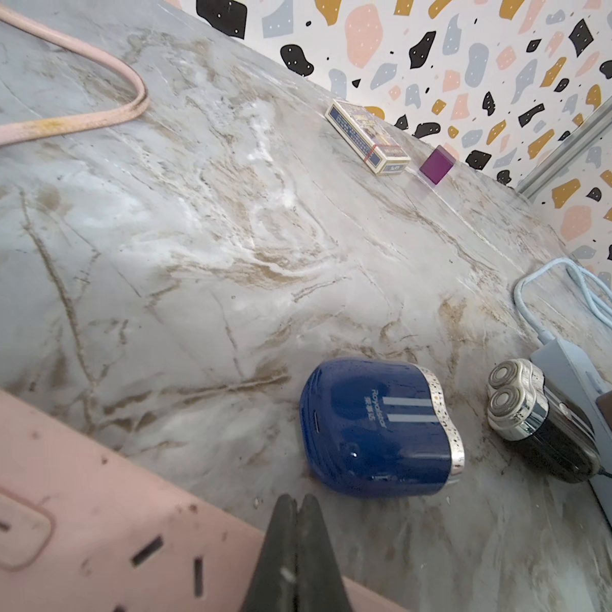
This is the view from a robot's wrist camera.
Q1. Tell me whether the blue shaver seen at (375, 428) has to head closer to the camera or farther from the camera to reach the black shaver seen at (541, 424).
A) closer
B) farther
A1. B)

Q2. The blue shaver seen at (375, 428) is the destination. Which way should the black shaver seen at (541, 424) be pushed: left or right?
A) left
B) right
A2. A)

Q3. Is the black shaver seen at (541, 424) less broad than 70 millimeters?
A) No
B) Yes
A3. B)

